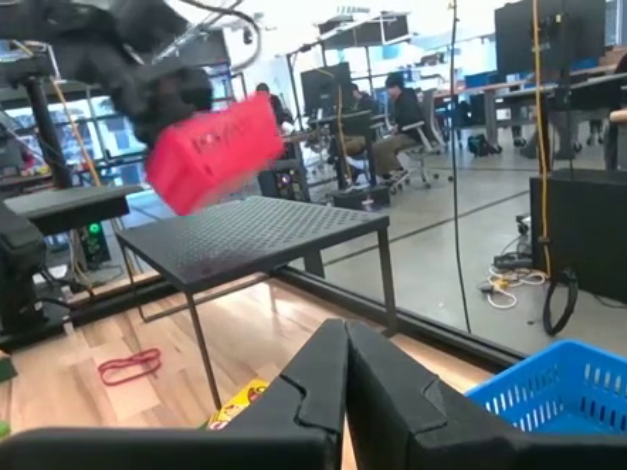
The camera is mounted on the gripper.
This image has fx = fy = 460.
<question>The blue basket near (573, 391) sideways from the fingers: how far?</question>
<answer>right 18.8 cm</answer>
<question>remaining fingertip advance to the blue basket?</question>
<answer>18.8 cm</answer>
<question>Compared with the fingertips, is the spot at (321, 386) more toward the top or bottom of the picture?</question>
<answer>bottom</answer>
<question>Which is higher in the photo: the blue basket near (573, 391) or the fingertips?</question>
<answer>the fingertips</answer>
